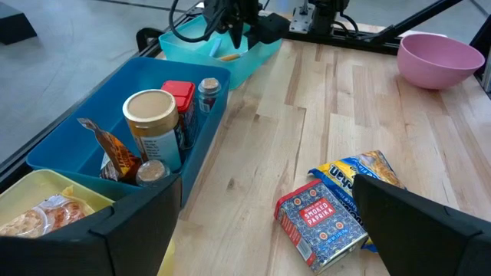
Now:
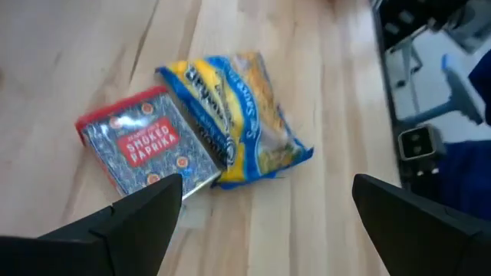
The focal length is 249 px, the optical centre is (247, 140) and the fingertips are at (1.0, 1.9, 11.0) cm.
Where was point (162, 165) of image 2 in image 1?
[327, 227]
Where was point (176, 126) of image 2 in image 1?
[331, 202]
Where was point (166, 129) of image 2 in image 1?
[325, 204]
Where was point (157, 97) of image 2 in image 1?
[317, 186]
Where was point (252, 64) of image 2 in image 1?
[376, 160]
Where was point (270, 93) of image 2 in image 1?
[395, 179]
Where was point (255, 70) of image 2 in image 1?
[379, 164]
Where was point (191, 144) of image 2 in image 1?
[343, 214]
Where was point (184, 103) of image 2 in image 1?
[331, 190]
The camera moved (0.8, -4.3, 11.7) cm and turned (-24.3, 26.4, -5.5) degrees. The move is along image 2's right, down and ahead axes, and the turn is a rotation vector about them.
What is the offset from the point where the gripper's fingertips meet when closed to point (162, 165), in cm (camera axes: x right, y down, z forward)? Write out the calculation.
Match in image 1: (327, 227)
Lens distortion: small
With the camera's turn undone = (327, 227) rotated by (24.3, -26.4, 5.5) degrees = (204, 117)
Disparity in y = 117 - 165 = -48 px
Pixels from centre = 117 - 140 = -23 px
Depth = (focal length * move down - pixels from centre * move ahead) / disparity = (249 * (-4.3) - (-23) * 11.7) / (-48) = (-1070.7 - (-269.1)) / (-48) = -801.6 / (-48) = 16.7 cm
Right of the camera = (x - centre x) * depth / focal length = (162 - 247) * 16.7 / 249 = -5.7 cm
Down from the camera = (y - centre y) * depth / focal length = (165 - 140) * 16.7 / 249 = 1.7 cm
Offset = (right, down, depth) - fingertips = (-5.7, 1.7, 16.7) - (1.0, 1.9, 11.0) = (-6.7, -0.2, 5.7) cm
Would the fingertips close on that exact spot? no
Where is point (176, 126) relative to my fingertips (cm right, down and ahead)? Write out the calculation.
Match in image 1: (331, 202)
Lens distortion: small
With the camera's turn undone = (331, 202) rotated by (24.3, -26.4, 5.5) degrees = (210, 94)
Disparity in x = 210 - 176 = 34 px
Pixels from centre = 210 - 247 = -37 px
Depth = (focal length * move right - pixels from centre * move ahead) / disparity = (249 * 0.8 - (-37) * 11.7) / 34 = (199.2 - (-432.9)) / 34 = 632.1 / 34 = 18.6 cm
Right of the camera = (x - centre x) * depth / focal length = (176 - 247) * 18.6 / 249 = -5.3 cm
Down from the camera = (y - centre y) * depth / focal length = (126 - 140) * 18.6 / 249 = -1.0 cm
Offset = (right, down, depth) - fingertips = (-5.3, -1.0, 18.6) - (1.0, 1.9, 11.0) = (-6.3, -2.9, 7.6) cm
Would the fingertips close on that exact spot? no
